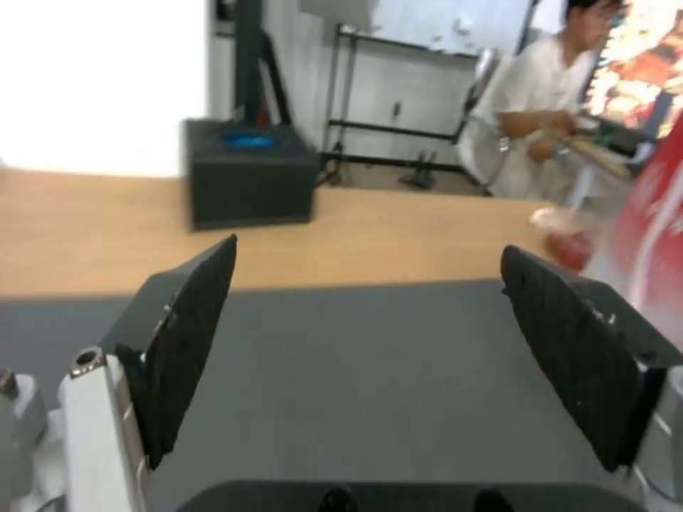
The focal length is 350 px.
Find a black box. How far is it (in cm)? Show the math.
Location: (252, 175)
Edge pixels: (187, 175), (319, 165)
Apparent span = √((319 − 187)² + (175 − 165)²) = 132 px
Real span ≈ 19.6 cm
Depth = focal length × real span / apparent span = 350 × 19.6 / 132 = 52.0 cm
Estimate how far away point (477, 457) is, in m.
0.34
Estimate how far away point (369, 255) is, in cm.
56.5
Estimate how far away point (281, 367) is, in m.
0.37
